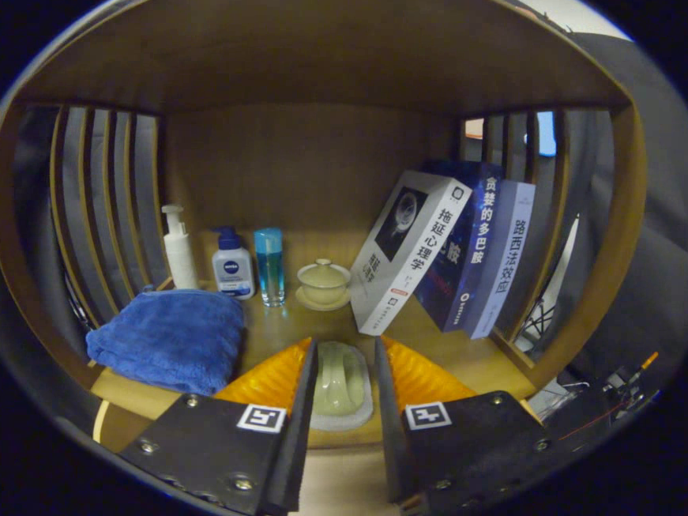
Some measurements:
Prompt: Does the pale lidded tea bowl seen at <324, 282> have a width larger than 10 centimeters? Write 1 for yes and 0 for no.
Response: 0

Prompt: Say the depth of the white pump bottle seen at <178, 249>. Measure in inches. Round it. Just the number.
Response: 14

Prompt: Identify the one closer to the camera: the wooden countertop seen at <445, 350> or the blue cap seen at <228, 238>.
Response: wooden countertop

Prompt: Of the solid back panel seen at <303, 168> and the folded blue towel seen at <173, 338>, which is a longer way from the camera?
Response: solid back panel

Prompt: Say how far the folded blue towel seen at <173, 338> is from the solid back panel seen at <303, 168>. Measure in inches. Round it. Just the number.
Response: 13

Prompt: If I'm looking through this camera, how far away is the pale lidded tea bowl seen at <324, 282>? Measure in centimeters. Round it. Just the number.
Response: 36

